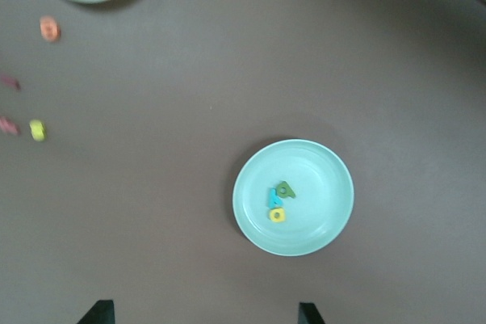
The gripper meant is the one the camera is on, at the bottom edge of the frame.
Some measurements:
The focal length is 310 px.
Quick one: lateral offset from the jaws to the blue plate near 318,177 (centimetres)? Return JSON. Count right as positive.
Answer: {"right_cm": 16.3}
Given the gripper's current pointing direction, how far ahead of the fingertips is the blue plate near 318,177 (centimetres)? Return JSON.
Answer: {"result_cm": 36.6}
